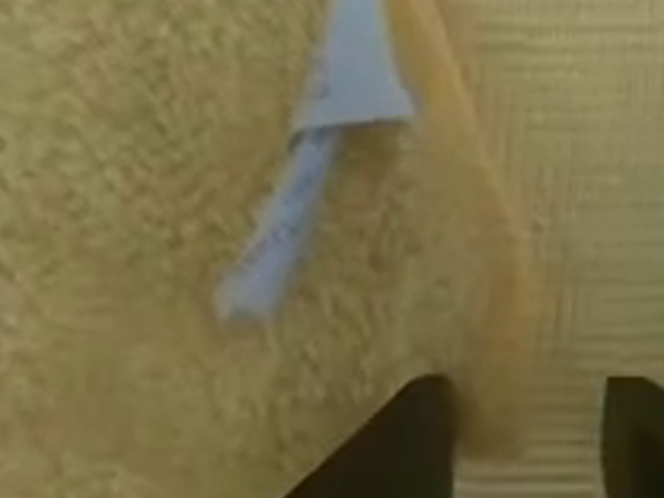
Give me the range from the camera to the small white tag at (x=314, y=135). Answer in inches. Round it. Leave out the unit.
4

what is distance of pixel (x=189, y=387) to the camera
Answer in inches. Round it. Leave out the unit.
5

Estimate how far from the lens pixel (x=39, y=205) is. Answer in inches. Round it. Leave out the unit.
5

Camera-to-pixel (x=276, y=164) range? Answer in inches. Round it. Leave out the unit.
4

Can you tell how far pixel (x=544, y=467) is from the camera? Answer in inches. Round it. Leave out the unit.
5

